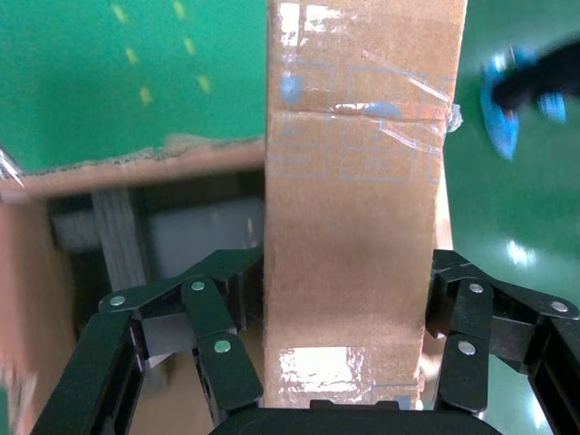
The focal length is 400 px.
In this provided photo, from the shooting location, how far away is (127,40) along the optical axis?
508 mm

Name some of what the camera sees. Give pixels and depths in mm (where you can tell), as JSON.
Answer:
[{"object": "carton", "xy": [7, 273]}, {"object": "taped cardboard box", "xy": [351, 181], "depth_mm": 114}]

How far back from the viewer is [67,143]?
0.50m

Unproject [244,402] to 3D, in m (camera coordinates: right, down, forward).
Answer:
(-0.008, 0.034, 0.073)

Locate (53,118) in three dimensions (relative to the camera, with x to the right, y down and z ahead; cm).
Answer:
(-28.9, -12.1, 49.7)

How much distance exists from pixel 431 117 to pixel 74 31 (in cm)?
52.5

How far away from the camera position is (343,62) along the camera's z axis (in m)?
0.11

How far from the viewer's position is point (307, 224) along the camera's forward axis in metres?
0.12

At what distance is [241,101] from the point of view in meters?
0.55

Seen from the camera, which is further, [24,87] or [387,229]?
[24,87]

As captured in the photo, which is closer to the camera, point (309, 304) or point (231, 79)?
point (309, 304)

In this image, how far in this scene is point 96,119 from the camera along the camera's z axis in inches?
20.00

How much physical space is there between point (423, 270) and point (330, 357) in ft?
0.13

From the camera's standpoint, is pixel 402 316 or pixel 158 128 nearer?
pixel 402 316

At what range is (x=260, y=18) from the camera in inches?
21.32

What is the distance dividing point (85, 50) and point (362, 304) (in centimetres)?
52.0

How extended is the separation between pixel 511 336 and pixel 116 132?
20.33 inches

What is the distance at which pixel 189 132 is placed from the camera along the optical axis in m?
0.53
